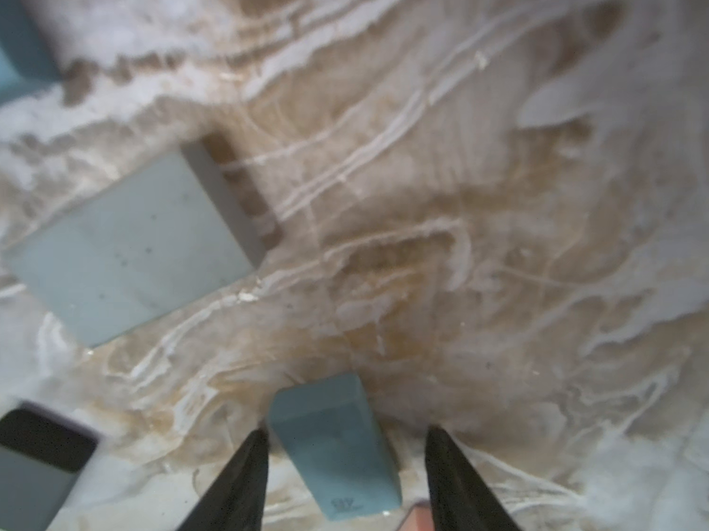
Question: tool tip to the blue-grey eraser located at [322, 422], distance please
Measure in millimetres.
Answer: 22 millimetres from the fingertips.

